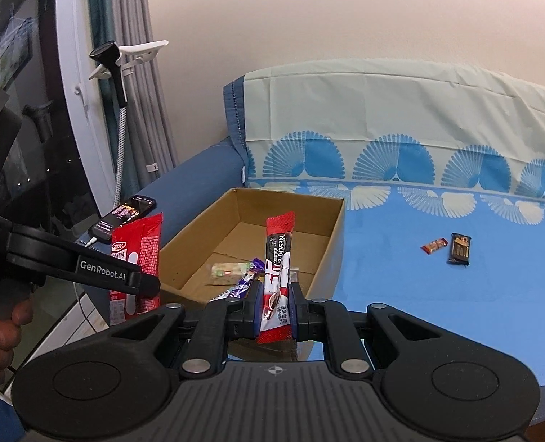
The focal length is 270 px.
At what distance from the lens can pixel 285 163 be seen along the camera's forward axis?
0.889 meters

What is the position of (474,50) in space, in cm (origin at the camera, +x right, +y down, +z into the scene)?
(70.7, -60.8, 60.0)

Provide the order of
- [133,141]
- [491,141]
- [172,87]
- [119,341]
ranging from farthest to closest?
[172,87]
[133,141]
[491,141]
[119,341]

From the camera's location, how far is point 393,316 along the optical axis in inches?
3.16

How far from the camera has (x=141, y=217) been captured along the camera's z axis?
1.707 feet

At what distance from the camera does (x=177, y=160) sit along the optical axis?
1277 millimetres

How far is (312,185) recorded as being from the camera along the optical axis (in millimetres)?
891

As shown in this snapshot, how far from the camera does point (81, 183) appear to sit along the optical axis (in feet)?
3.555

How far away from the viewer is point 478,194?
0.702 m

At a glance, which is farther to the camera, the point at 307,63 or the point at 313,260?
the point at 307,63

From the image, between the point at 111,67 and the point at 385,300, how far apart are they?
3.527 feet

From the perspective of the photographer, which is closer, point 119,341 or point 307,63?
point 119,341

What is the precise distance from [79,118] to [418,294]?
1.421 metres

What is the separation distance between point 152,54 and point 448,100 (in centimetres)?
98.5

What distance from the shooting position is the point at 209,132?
1.162m

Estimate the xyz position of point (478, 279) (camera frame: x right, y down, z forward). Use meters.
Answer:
(0.447, 0.127, 0.449)

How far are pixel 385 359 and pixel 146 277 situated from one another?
163 mm
